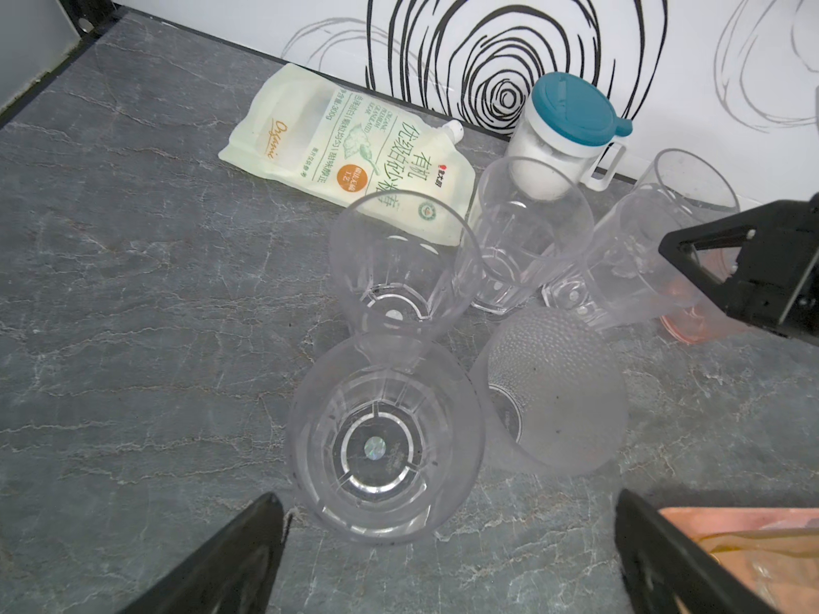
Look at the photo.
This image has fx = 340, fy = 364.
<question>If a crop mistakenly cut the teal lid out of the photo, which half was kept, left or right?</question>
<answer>Left</answer>
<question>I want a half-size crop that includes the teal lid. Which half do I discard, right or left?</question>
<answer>Left</answer>
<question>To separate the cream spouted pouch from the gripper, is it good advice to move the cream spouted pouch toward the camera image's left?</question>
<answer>Yes</answer>
